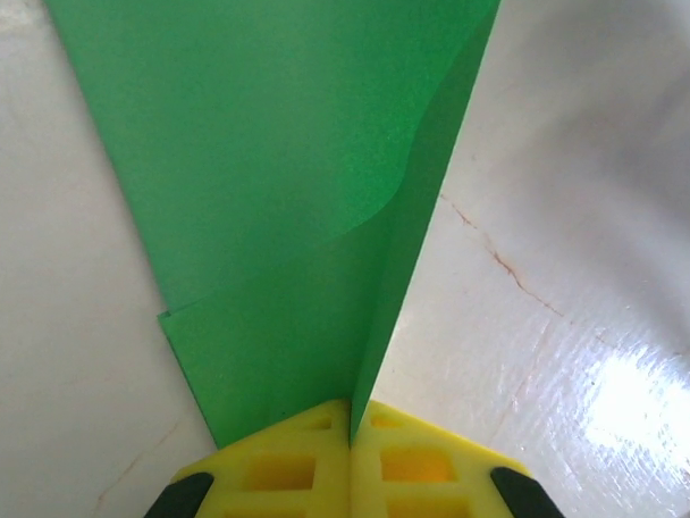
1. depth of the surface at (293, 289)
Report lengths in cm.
about 10 cm
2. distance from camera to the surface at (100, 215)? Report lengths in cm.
about 8 cm
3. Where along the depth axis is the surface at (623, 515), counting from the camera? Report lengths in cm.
about 14 cm
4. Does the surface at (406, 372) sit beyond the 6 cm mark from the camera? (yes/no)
yes
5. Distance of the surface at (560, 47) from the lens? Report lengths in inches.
about 6 in
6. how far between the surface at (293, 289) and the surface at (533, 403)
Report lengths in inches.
about 3 in
